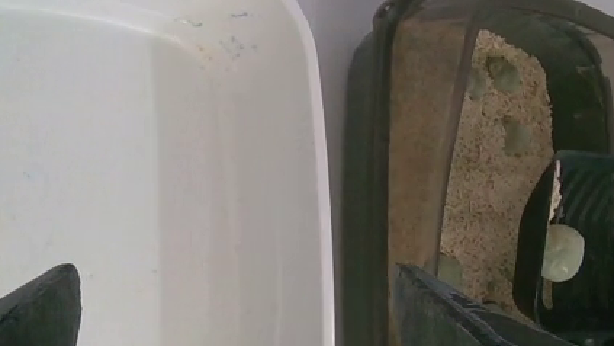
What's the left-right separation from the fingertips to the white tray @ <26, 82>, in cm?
My estimate is 12.1 cm left.

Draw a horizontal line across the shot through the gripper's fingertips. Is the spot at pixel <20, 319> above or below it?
The spot at pixel <20, 319> appears below the gripper's fingertips in the shot.

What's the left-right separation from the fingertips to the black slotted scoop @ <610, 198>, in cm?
My estimate is 24.3 cm right.

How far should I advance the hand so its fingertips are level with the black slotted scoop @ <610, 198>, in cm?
Roughly 15.5 cm.

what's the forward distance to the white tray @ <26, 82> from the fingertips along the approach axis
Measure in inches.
7.1 in from the fingertips.

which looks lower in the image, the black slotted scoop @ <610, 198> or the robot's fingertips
In the image, the robot's fingertips appear lower than the black slotted scoop @ <610, 198>.

